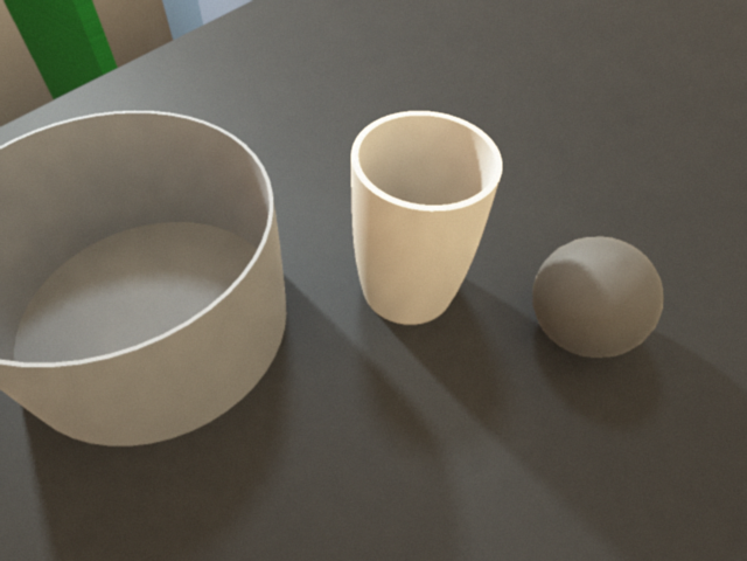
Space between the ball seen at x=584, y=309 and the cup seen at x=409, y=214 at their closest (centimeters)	3.2 cm
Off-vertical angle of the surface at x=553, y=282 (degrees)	28 degrees
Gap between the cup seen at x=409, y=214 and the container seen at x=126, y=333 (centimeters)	3.3 cm
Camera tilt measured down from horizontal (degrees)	53 degrees
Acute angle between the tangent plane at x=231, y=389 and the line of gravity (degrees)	2 degrees
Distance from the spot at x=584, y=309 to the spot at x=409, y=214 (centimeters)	8.9 cm
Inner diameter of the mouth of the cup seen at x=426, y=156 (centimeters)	5.6 cm
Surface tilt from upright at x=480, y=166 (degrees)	0 degrees
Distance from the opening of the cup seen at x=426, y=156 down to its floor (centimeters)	8.2 cm
